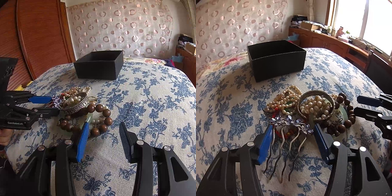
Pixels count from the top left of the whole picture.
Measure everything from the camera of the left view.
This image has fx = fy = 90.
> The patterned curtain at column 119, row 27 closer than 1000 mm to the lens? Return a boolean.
False
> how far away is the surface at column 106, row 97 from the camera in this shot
Around 202 mm.
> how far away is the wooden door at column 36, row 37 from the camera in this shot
Roughly 712 mm from the viewpoint.
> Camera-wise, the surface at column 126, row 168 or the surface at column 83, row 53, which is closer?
The nearer one is the surface at column 126, row 168.
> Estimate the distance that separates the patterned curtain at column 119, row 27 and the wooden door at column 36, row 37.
1623 mm
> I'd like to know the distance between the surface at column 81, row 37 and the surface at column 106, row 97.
Roughly 2312 mm.
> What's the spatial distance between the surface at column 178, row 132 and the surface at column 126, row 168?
Close to 104 mm.
